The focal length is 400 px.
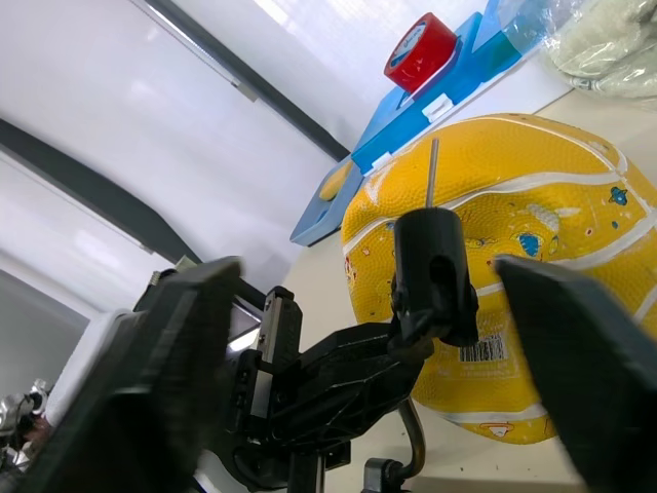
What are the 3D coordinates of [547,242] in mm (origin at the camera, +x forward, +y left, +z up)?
(157, -87, 0)

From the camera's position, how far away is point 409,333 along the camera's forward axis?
9.8 cm

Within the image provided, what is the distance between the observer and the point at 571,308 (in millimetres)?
73

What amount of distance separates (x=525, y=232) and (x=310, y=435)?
4.80 inches

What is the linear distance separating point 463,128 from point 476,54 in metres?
0.299

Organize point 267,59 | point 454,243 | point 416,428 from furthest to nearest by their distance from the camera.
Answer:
point 267,59 → point 416,428 → point 454,243

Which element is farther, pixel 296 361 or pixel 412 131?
pixel 412 131

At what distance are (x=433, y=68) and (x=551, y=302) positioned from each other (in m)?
0.511

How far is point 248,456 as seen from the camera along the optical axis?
0.168m

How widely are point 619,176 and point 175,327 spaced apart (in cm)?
16.8

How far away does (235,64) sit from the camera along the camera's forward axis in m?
1.014

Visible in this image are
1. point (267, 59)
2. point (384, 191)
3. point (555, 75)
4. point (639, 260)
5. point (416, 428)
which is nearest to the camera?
point (639, 260)

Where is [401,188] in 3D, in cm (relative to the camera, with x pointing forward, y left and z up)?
(19.3, -3.5, 2.6)

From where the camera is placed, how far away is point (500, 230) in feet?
0.593

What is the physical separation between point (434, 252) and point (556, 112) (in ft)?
1.274

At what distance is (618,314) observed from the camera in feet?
0.225

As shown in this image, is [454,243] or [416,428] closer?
[454,243]

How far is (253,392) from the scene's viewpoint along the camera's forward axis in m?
0.167

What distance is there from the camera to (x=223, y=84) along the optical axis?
3.516 feet

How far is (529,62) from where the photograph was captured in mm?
398

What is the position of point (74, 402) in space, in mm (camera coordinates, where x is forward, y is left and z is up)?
(60, 38, -24)

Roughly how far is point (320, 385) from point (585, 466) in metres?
0.090

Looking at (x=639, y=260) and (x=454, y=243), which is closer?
(x=454, y=243)
